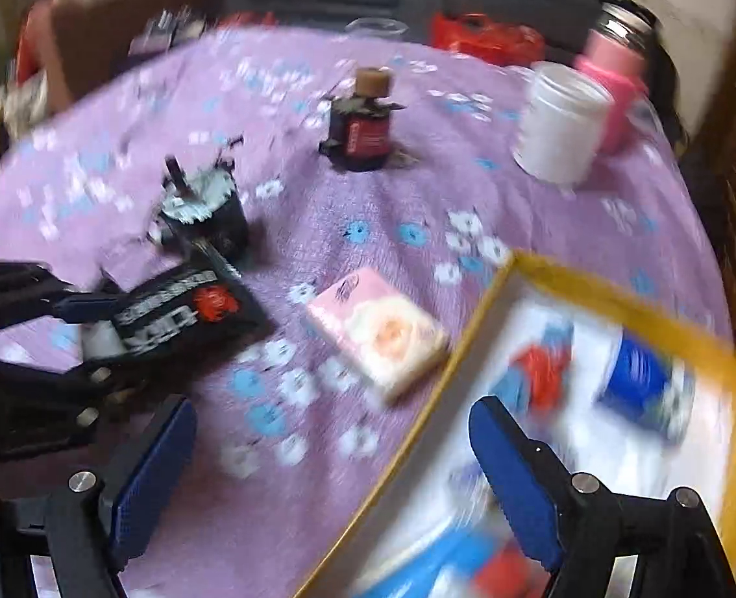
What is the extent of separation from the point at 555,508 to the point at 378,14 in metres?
1.576

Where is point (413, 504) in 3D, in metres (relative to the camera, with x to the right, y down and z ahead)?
(0.026, 0.112, 0.196)

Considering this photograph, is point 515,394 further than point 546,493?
Yes

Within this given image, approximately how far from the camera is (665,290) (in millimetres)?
284

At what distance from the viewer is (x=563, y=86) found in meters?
0.302

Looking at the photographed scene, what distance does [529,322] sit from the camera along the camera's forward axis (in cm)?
26.7

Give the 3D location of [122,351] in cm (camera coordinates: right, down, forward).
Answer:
(-14.0, 3.1, 19.6)

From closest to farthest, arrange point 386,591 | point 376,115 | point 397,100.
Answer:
point 386,591 → point 376,115 → point 397,100

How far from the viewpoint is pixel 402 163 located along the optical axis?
0.371 meters

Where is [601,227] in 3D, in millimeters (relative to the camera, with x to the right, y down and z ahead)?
(228, -66, 334)

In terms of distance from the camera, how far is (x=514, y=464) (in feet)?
0.280

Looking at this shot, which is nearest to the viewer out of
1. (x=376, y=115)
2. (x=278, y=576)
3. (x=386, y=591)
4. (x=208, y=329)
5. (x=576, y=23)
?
(x=386, y=591)

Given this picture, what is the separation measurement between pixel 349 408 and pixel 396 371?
0.037 m

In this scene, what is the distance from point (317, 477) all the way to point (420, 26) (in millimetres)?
1435

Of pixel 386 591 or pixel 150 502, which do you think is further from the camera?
pixel 386 591

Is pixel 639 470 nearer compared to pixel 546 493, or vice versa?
pixel 546 493

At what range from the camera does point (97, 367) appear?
0.172 metres

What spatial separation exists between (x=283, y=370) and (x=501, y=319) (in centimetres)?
15.1

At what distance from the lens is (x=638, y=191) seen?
0.373m

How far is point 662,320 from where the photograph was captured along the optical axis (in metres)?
0.224

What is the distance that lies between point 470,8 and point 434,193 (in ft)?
3.986

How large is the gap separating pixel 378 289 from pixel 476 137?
0.266m

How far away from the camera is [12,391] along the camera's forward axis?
0.117m
